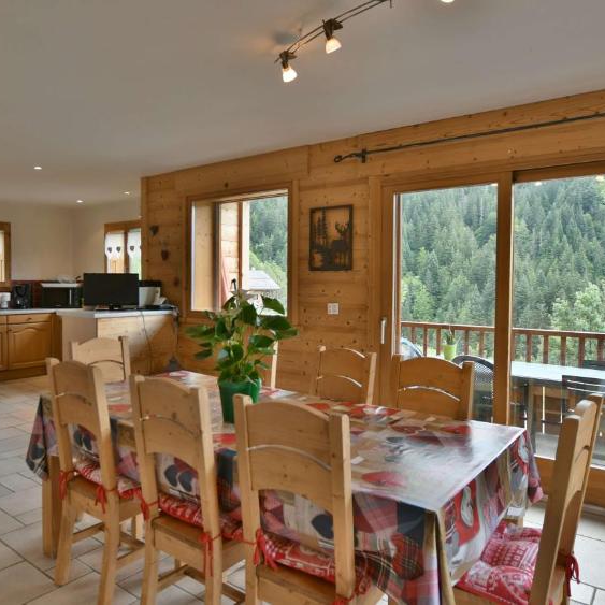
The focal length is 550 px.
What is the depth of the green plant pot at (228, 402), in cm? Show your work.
Endpoints: (232, 380), (232, 424)
Actual span ~ 18.0 cm
Span in the image = 424 - 380 = 44 px
Distance = focal length * actual span / span in the image = 550 * 18.0 / 44 = 225.0 cm
